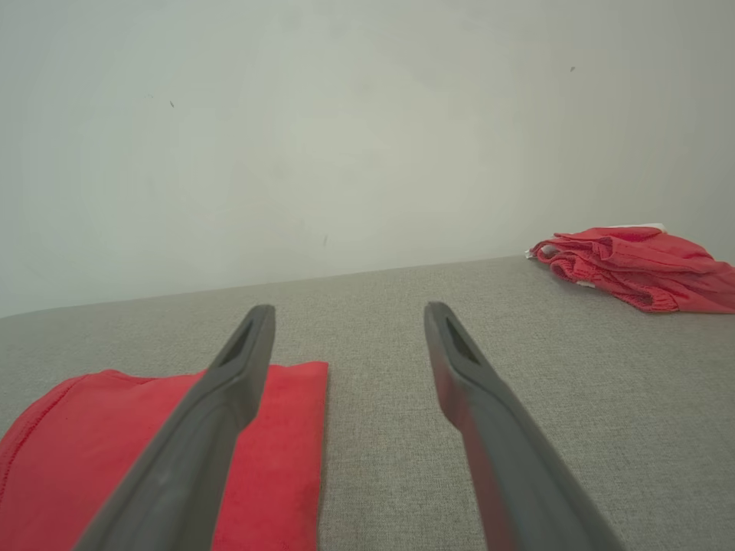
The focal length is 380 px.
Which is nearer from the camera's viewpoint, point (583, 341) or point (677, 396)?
point (677, 396)

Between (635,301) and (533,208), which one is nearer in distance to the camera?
(635,301)

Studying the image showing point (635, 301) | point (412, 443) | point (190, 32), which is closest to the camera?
point (412, 443)

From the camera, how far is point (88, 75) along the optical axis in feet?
1.843

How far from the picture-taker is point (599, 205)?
59.6cm

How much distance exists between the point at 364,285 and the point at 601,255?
0.799 feet

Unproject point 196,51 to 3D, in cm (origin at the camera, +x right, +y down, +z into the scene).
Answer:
(-24.5, -32.0, 54.4)

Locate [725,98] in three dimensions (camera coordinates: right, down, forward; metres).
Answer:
(0.507, -0.252, 0.525)

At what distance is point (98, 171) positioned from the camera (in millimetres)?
617

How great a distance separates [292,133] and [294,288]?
25.8 cm

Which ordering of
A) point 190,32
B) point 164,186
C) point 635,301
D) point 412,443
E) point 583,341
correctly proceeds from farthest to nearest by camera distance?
point 164,186
point 190,32
point 635,301
point 583,341
point 412,443

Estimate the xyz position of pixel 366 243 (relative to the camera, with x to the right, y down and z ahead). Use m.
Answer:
(-0.002, -0.054, 0.643)

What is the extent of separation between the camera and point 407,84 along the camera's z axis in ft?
1.796

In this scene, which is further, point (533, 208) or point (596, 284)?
point (533, 208)

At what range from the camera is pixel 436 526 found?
0.614 feet

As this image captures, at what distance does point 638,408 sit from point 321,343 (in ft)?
0.802

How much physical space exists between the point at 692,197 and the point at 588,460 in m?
0.580

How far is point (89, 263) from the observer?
68.6cm

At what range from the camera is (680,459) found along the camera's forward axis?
201 mm

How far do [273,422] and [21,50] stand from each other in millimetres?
710

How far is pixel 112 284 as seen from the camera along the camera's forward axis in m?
0.701

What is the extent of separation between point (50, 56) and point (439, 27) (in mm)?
572

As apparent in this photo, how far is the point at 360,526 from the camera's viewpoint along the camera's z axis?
19.1 centimetres
